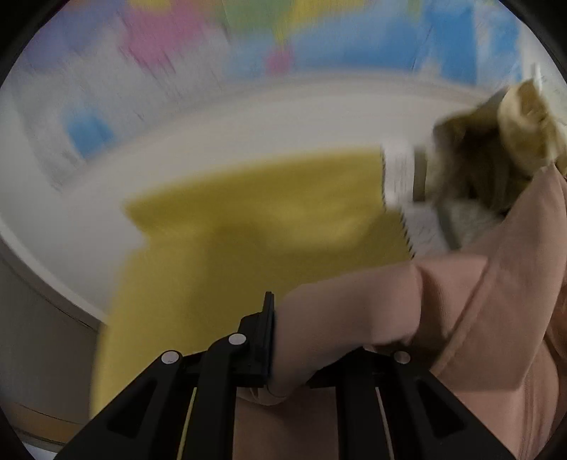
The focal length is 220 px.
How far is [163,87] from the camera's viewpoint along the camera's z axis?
176 millimetres

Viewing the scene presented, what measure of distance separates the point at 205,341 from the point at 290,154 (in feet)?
0.77

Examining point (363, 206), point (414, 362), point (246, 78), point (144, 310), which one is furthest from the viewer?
point (363, 206)

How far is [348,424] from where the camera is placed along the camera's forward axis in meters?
0.04

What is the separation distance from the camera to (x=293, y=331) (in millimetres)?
81

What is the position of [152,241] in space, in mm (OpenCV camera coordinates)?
(-213, -4, 308)

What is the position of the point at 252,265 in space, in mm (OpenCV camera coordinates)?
(-34, 23, 236)

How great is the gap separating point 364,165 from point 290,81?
135 millimetres

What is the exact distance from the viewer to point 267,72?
0.18 meters

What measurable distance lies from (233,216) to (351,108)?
0.21 m

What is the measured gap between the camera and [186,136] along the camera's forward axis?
233 mm

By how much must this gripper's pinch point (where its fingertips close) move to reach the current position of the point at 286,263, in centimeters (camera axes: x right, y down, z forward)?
(0.3, -1.5, 9.8)

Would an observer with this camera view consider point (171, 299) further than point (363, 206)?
No

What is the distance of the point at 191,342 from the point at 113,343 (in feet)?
0.43

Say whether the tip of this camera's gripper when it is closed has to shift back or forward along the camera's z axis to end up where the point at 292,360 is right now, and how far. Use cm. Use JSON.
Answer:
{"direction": "back", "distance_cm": 5.7}

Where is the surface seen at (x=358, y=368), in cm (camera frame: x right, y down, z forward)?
(2.5, 4.1, 6.1)

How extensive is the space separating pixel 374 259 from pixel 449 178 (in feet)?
0.61

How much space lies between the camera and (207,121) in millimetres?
221

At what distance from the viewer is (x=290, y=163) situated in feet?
0.85

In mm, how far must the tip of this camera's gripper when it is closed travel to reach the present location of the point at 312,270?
90

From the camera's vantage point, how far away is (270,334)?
0.278 feet

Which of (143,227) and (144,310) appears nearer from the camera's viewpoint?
(144,310)

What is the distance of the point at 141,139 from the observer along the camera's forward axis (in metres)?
0.23

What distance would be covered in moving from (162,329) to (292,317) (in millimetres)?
193

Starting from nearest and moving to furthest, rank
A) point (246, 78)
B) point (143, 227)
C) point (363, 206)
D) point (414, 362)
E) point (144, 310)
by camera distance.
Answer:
1. point (414, 362)
2. point (246, 78)
3. point (144, 310)
4. point (363, 206)
5. point (143, 227)

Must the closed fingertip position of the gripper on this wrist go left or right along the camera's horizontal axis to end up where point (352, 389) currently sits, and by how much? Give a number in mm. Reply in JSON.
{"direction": "right", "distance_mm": 21}

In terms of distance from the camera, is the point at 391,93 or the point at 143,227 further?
the point at 143,227
